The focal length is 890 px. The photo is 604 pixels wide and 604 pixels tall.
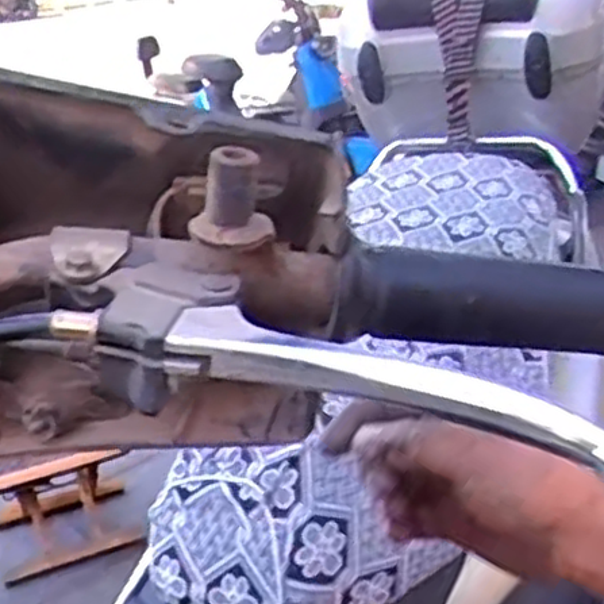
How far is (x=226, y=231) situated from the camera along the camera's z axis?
26.7cm

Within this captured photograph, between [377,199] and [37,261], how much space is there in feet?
2.751

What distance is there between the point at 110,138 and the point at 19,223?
0.262 ft

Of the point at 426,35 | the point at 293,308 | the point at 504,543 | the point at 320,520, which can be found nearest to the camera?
the point at 293,308

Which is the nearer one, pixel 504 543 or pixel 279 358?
pixel 279 358

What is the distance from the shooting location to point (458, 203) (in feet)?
3.426

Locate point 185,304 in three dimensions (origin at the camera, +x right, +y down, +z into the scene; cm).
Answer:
(-3.4, 0.1, 26.3)

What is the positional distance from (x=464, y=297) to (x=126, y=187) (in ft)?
0.398

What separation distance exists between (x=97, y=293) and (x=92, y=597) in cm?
173.1

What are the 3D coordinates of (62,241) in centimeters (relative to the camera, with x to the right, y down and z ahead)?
(-7.6, -1.9, 28.3)

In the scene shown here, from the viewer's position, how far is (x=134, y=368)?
0.250 m

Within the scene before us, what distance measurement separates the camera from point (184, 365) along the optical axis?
0.248 meters

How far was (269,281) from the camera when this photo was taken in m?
0.293

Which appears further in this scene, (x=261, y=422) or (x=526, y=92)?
(x=526, y=92)

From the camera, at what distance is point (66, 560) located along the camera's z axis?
5.981ft

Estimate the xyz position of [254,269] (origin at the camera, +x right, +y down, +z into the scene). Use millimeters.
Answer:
(-15, -11, 291)

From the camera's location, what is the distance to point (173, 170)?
0.969 feet

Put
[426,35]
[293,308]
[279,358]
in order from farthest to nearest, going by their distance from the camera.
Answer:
[426,35]
[293,308]
[279,358]

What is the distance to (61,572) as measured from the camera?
1.835 meters

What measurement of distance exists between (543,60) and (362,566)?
75.0cm

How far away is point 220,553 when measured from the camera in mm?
683

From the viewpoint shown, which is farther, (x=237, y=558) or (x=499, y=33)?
(x=499, y=33)

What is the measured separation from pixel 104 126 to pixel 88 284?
5.1cm
